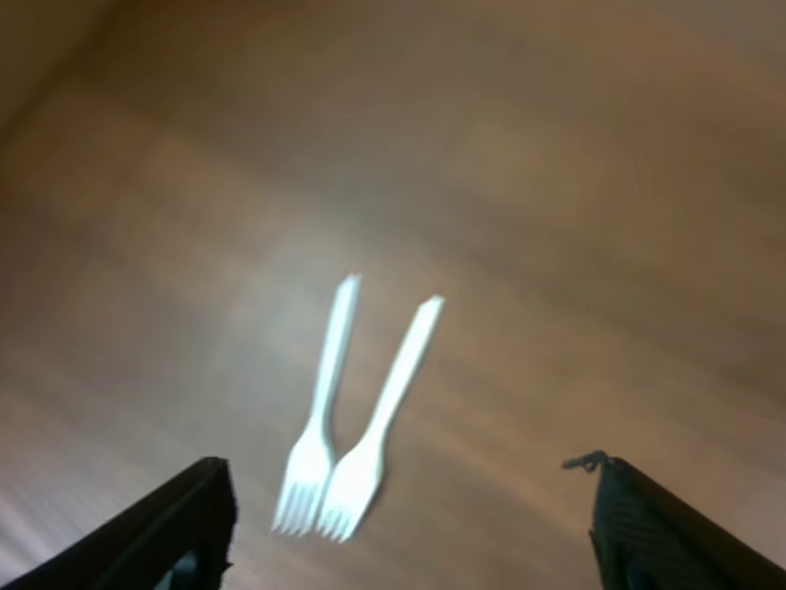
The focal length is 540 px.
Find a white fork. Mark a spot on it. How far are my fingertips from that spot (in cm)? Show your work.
Where the fingertips would meet: at (413, 483), depth ~ 9.5 cm
White fork: at (308, 472), depth ~ 35.4 cm
Ahead = object depth - fingertip depth = 35.4 - 9.5 = 25.9 cm
Right of the fingertips ~ -7.2 cm
Down from the fingertips ~ 8.5 cm
Straight-line distance = sqrt(ahead**2 + right**2 + down**2) = sqrt(25.9**2 + (-7.2)**2 + 8.5**2) = 28.2 cm
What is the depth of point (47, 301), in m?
0.39
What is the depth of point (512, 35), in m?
0.43
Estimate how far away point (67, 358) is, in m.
0.38
